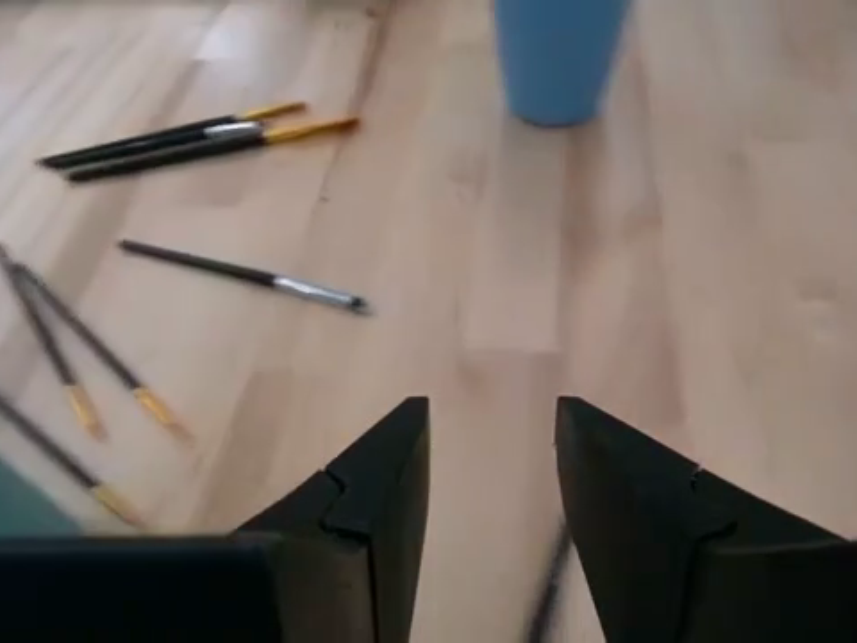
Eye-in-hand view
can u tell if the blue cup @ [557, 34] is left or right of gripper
right
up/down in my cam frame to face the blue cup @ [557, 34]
up
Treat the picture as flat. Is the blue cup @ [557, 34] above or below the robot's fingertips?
above
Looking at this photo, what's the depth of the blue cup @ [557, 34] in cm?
28.4
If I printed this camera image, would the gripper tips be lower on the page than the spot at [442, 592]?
no
